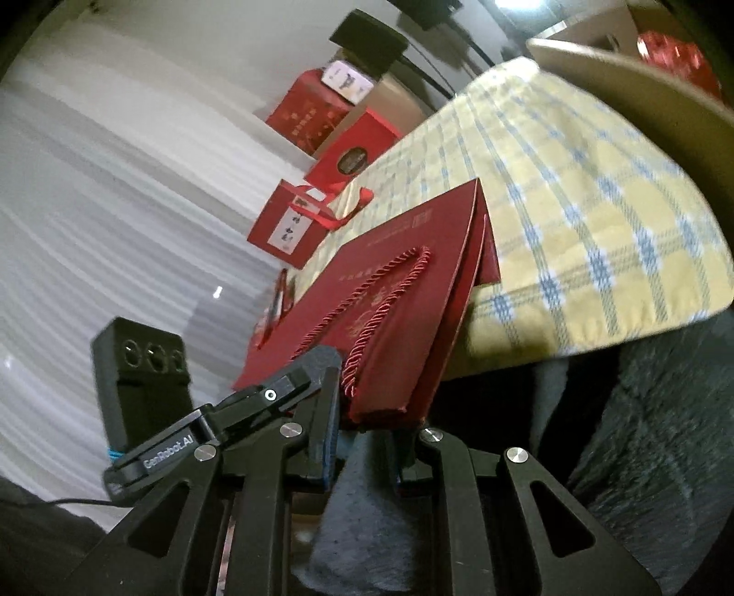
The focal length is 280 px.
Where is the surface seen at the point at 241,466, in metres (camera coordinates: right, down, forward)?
(-0.032, 0.044, 0.063)

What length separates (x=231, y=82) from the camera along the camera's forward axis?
80.9 cm

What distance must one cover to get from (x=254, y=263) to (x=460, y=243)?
0.660m

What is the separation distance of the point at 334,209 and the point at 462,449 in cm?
51.4

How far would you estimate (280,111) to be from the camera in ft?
2.419

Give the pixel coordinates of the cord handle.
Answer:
(381, 312)

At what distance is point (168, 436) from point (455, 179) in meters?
0.276

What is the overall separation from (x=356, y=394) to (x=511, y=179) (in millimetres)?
182

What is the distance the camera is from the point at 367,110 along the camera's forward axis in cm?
66.0

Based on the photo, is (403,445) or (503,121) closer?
(403,445)

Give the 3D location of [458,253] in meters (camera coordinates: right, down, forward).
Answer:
(0.044, -0.023, 0.120)

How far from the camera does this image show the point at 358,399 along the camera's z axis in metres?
0.095

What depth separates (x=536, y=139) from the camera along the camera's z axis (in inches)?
6.46

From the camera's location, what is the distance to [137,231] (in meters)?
0.525

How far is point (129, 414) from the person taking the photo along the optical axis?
109 mm

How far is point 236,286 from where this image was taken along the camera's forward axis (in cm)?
68.0

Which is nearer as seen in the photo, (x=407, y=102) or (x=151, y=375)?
(x=151, y=375)

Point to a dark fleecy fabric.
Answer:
(642, 436)

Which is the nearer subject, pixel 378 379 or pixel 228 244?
pixel 378 379
